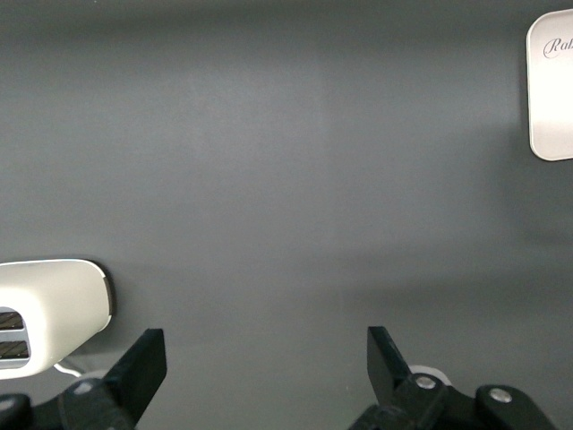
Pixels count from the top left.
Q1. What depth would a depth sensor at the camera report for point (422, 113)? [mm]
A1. 551

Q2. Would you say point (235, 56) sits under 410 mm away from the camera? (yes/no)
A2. no

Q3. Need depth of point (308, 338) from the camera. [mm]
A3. 608

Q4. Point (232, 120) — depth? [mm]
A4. 564

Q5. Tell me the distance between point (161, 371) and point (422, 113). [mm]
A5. 536

